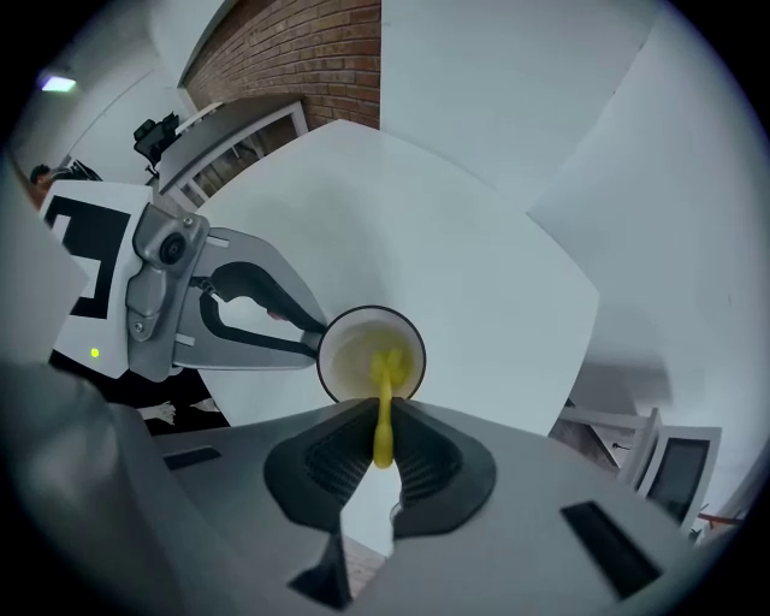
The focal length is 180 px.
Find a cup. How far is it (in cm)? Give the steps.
Location: (362, 332)
Endpoints: (318, 355), (425, 349)
Apparent span = √((425 - 318)² + (355 - 349)²) = 107 px
Real span ≈ 8.5 cm
Depth = focal length · real span / apparent span = 180 · 8.5 / 107 = 14.3 cm
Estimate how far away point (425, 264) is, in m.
0.247
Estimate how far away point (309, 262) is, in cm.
24.5
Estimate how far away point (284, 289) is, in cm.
12.0
